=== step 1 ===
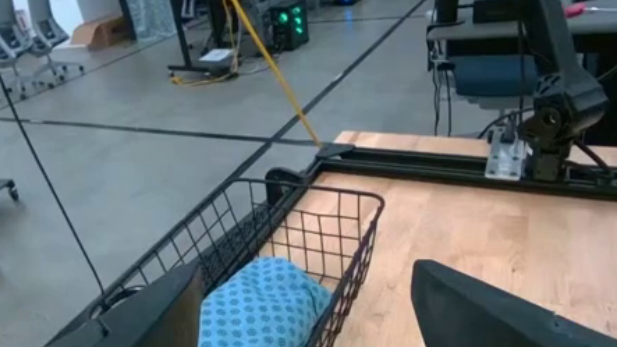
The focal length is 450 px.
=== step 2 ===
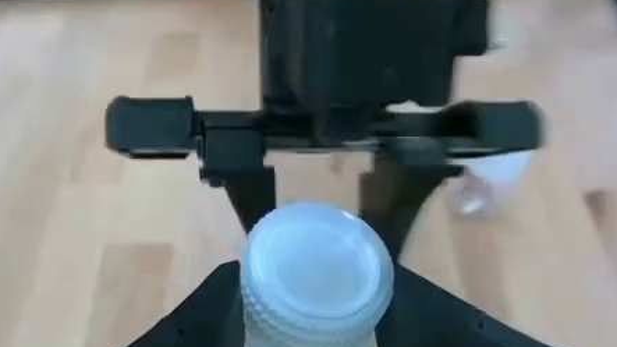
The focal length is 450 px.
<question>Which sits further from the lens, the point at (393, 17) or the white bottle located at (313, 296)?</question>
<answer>The point at (393, 17).</answer>
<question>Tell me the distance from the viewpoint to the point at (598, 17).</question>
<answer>43 centimeters.</answer>
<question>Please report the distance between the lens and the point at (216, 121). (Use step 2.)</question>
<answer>18 centimeters.</answer>
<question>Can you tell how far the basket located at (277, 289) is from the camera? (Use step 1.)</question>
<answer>51 centimeters.</answer>
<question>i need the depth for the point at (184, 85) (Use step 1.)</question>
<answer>447 centimeters.</answer>
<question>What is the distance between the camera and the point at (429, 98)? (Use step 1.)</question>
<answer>344 centimeters.</answer>
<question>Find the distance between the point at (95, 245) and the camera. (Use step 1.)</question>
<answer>223 centimeters.</answer>
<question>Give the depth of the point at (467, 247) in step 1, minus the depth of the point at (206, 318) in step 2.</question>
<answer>56 centimeters.</answer>
